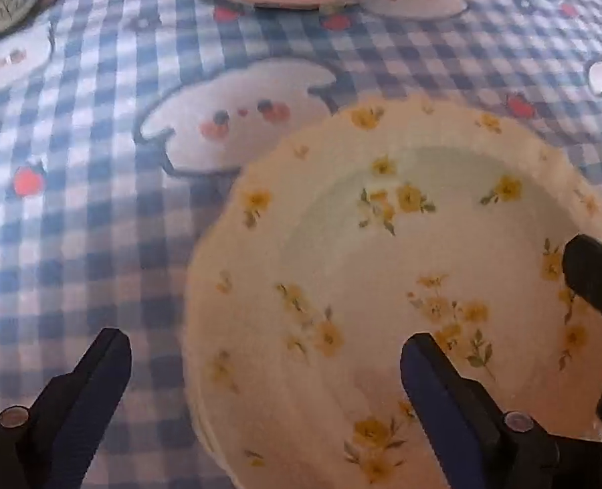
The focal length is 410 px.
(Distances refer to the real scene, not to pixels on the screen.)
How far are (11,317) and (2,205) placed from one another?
72 millimetres

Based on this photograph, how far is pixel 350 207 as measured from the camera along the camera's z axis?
0.173 meters

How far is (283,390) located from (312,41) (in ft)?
0.714

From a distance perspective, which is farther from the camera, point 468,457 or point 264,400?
point 264,400

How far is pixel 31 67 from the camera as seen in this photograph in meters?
0.239

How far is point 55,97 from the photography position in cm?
22.8

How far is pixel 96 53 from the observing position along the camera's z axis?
9.55 inches

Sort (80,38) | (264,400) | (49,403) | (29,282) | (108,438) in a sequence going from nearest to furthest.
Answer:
(49,403)
(264,400)
(108,438)
(29,282)
(80,38)

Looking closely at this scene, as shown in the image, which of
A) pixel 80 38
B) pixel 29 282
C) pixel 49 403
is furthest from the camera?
pixel 80 38

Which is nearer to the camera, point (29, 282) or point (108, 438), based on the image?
point (108, 438)

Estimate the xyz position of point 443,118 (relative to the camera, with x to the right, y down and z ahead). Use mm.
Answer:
(67, -57, 176)

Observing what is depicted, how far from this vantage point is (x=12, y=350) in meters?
0.169

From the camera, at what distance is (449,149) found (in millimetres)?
174

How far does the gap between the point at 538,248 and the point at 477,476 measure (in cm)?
14.3

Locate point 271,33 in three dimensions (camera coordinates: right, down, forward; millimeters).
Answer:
(-18, -142, 252)

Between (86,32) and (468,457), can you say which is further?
(86,32)

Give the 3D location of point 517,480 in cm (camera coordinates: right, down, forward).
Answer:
(4.0, 4.3, 5.9)

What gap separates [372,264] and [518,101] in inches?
6.75

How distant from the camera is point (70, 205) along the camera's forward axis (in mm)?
200

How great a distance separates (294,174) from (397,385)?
0.321ft

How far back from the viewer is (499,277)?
180 mm

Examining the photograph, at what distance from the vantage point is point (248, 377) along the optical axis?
136mm

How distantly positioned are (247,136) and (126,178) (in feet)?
0.231
